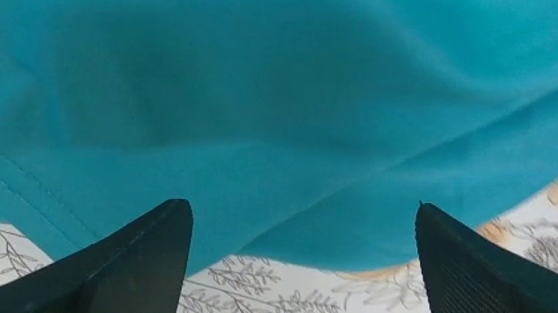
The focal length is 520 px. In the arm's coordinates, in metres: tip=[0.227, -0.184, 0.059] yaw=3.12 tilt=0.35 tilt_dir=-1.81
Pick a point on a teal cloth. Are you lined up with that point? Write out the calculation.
Teal cloth: pixel (309, 33)
Where the gripper would land: (292, 154)
Error right in the image ≈ 0.005 m
Error up in the image ≈ 0.044 m
Image right, in the arm's axes = (cos(yaw), sin(yaw)) = (cos(3.12), sin(3.12)) = (-1.000, 0.022)
Image up, in the arm's axes = (-sin(yaw), cos(yaw)) = (-0.022, -1.000)
Move = error right × image right + error up × image up = 0.005 × (-1.000, 0.022) + 0.044 × (-0.022, -1.000) = (-0.006, -0.044) m
Goal = tip + move = (0.227, -0.184) + (-0.006, -0.044) = (0.221, -0.228) m
Distance to move = √((-0.006)² + (-0.044)²) = 0.044 m
Lined up (within 0.02 m)? 0.044 ≥ 0.02, so no
